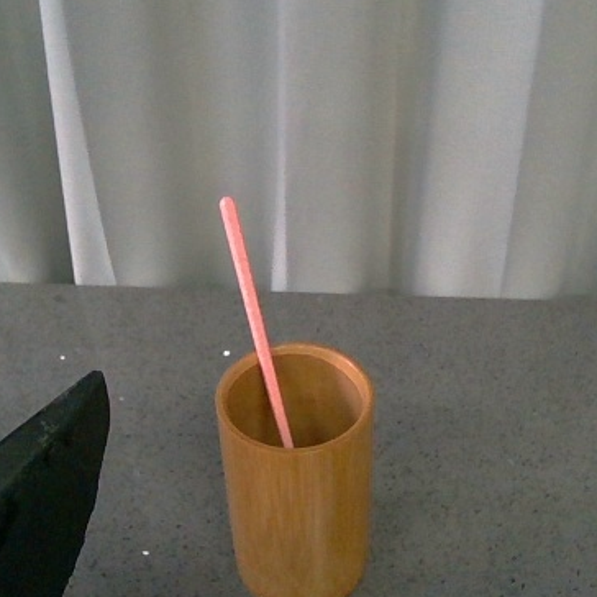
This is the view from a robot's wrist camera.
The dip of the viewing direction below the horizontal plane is 34 deg.
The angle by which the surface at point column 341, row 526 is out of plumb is 1 deg.
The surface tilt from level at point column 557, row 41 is 89 deg.
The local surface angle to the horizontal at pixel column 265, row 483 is 90 deg.
